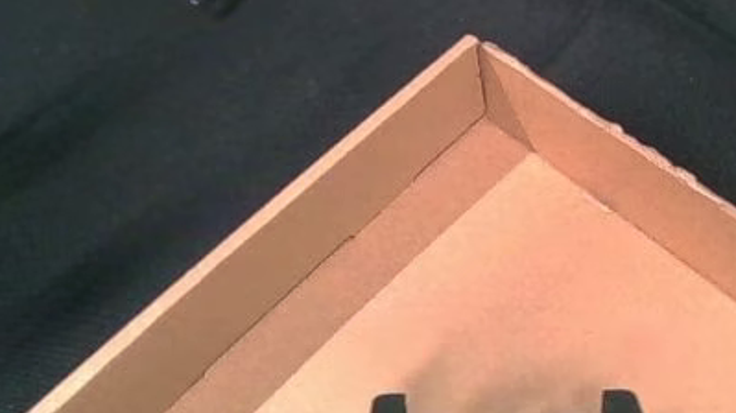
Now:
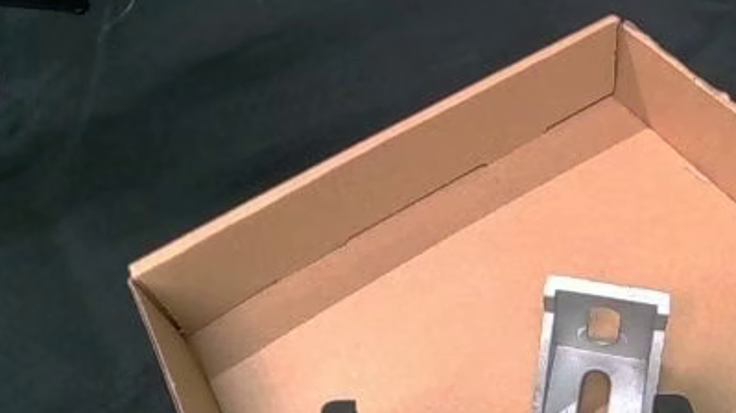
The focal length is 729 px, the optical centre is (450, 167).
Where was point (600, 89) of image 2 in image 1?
[469, 114]
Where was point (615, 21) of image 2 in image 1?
[473, 43]
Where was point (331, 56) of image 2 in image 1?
[140, 116]
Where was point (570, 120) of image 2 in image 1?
[442, 158]
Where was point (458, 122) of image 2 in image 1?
[307, 210]
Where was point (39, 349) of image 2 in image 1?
out of view
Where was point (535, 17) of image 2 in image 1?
[379, 23]
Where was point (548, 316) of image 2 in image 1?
out of view
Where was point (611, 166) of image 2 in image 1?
[499, 211]
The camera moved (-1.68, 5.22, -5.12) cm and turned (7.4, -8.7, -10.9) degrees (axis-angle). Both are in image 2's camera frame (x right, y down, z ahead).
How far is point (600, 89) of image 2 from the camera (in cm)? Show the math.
Same point in image 1: (469, 114)
Lens distortion: small
Corrected for the turn = (469, 114) rotated by (-7.4, 8.7, 10.9) degrees = (581, 223)
Disparity in y = 223 - 89 = 134 px
Pixels from centre = 223 - 167 = 56 px
Depth = (focal length · move down - pixels from centre · move ahead) / disparity = (729 · 5.22 - 56 · (-5.12)) / 134 = (3805.38 - (-286.72)) / 134 = 4092.1 / 134 = 30.5 cm
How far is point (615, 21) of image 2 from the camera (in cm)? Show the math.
Same point in image 1: (473, 43)
Lens distortion: small
Corrected for the turn = (473, 43) rotated by (-7.4, 8.7, 10.9) degrees = (598, 154)
Disparity in y = 154 - 21 = 133 px
Pixels from centre = 154 - 167 = -13 px
Depth = (focal length · move down - pixels from centre · move ahead) / disparity = (729 · 5.22 - (-13) · (-5.12)) / 133 = (3805.38 - 66.56) / 133 = 3738.82 / 133 = 28.1 cm
